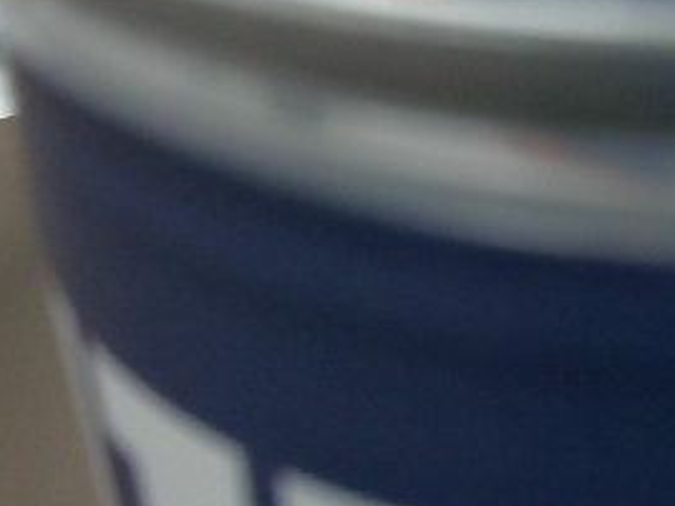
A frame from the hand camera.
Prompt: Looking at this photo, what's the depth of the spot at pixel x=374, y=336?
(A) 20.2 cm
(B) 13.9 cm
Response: (B) 13.9 cm

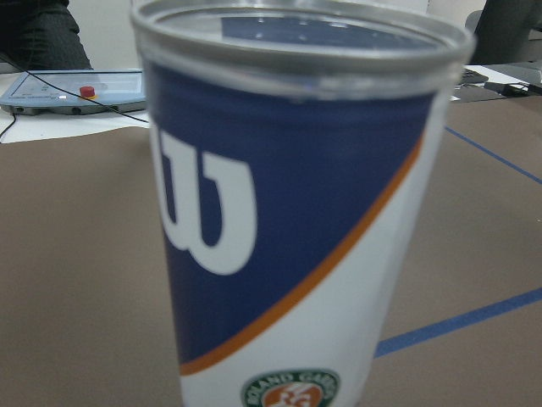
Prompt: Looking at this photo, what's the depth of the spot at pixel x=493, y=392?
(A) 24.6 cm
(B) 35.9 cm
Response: (A) 24.6 cm

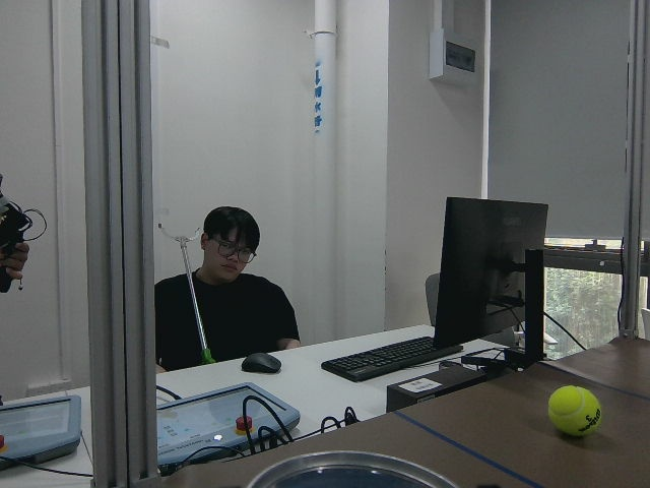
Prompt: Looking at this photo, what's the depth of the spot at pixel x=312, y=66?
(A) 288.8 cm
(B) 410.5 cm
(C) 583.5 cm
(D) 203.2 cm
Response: (A) 288.8 cm

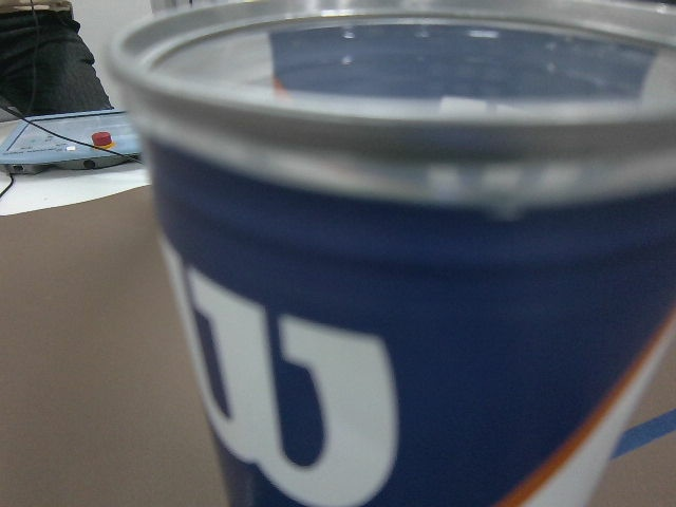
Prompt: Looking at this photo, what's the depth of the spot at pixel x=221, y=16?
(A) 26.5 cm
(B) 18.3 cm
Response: (A) 26.5 cm

